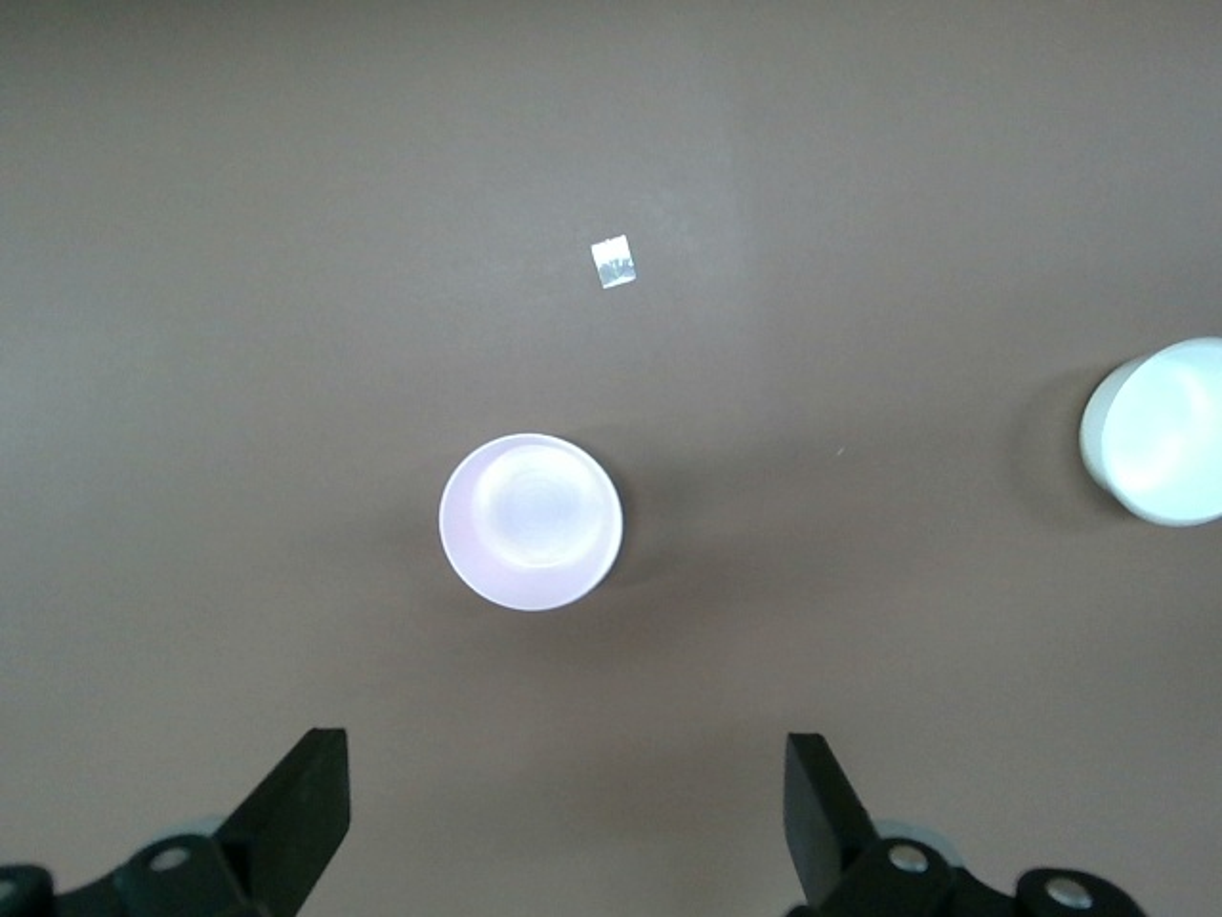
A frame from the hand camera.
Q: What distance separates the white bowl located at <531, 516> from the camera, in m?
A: 0.517 m
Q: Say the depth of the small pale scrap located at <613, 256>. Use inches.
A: 19.2 in
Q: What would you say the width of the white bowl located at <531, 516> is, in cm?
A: 12.3 cm
